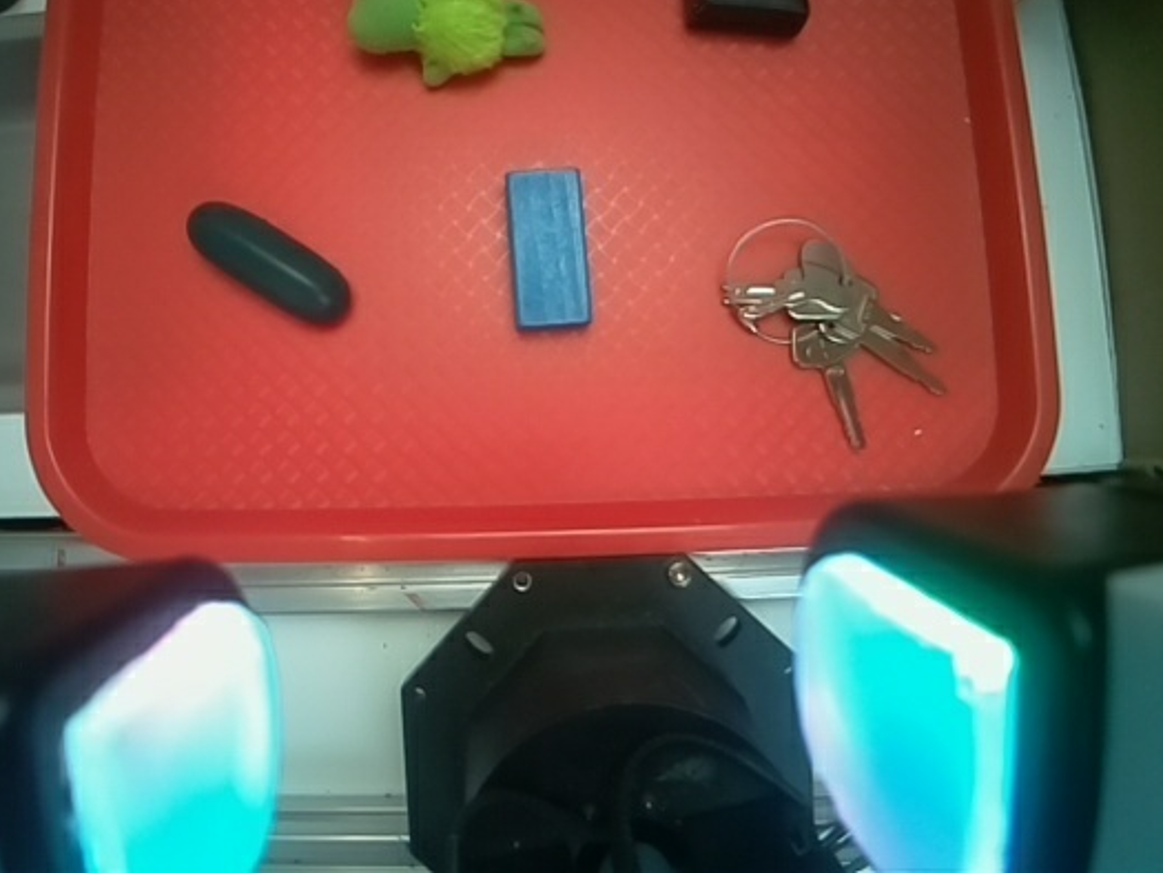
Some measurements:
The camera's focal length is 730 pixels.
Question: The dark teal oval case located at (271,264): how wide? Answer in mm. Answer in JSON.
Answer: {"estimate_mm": 25}

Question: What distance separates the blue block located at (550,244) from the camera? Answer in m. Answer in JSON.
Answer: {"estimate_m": 0.287}

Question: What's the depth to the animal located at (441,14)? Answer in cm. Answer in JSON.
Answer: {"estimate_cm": 27.9}

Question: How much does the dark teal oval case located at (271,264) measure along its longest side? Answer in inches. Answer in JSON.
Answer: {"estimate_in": 2.9}

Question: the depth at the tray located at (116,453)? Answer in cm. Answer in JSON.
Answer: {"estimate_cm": 28.9}

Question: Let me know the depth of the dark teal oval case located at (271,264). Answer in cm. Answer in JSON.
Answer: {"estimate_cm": 27.9}

